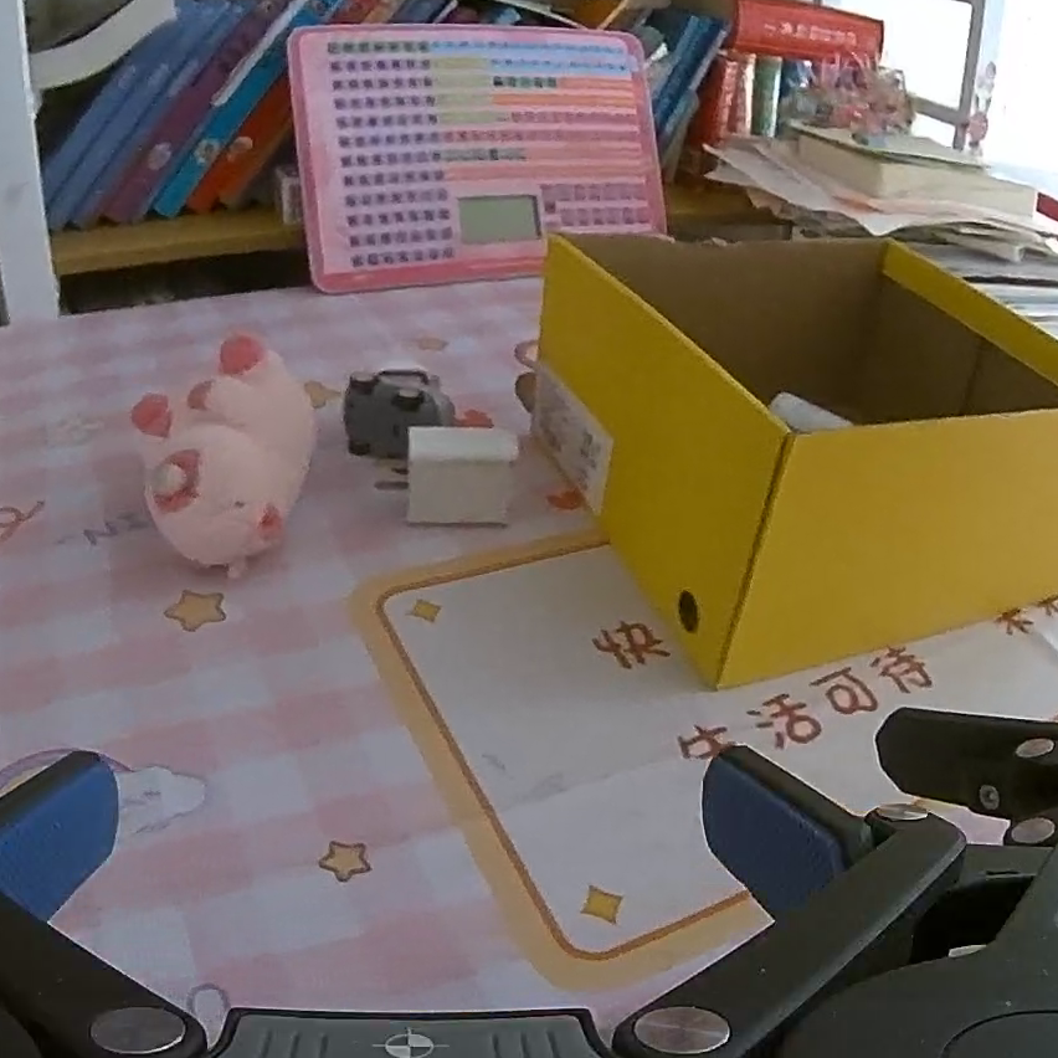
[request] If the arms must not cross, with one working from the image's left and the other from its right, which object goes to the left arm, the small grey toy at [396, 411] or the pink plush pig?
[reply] the pink plush pig
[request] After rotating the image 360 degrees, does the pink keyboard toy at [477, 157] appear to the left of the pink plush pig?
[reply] no
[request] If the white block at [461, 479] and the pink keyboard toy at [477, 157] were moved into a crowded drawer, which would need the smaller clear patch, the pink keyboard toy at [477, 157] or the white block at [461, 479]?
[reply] the white block
